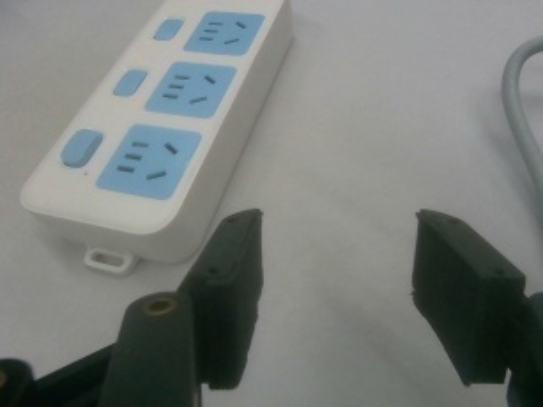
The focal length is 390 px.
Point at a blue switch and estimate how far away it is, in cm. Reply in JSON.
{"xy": [84, 144], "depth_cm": 15.9}
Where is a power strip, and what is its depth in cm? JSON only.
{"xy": [124, 186], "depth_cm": 14.9}
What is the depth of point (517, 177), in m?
0.17
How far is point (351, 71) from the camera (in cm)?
21.4
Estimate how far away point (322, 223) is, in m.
0.17
